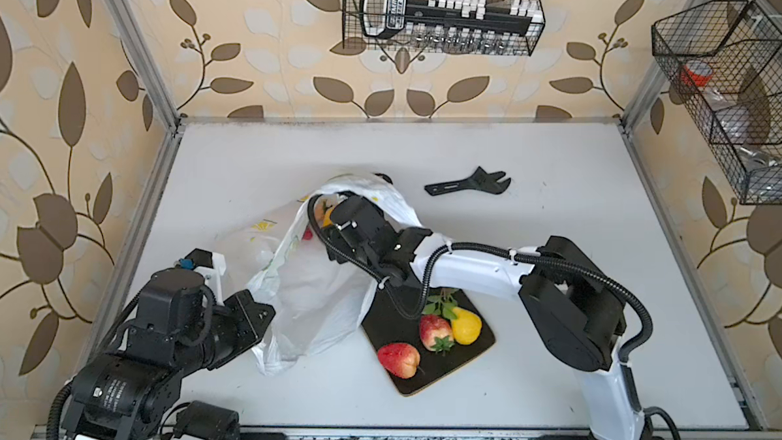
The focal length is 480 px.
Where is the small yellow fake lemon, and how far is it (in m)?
(468, 326), 0.838 m
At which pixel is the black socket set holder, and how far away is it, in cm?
(387, 7), 85.5 cm
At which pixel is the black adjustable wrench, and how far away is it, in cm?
(495, 183), 109.5 cm
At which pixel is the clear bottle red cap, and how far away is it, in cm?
(753, 158), 73.3 cm
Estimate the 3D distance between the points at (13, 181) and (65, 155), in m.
0.14
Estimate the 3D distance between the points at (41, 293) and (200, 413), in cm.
36.4
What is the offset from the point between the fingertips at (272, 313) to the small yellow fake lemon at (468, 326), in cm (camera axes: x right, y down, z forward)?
31.3, 6.6, 14.2
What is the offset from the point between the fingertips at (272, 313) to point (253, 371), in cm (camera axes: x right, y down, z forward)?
-1.2, 5.8, -6.4
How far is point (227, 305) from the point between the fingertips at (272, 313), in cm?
10.6
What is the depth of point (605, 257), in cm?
98.3
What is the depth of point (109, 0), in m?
0.98
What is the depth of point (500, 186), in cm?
108.8
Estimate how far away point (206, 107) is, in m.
1.25
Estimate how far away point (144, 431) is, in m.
0.45
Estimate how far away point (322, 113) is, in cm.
124.5
